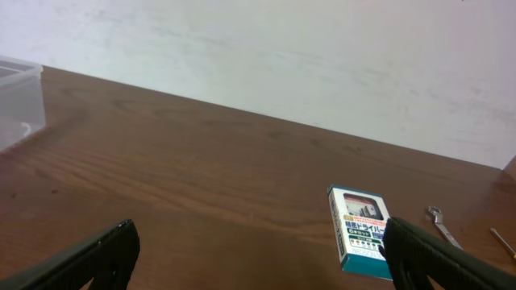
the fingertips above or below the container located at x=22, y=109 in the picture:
below
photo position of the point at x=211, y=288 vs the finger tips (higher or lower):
lower
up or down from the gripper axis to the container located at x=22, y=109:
down
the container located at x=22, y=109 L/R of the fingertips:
left
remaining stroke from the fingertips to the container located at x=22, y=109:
0.272 metres
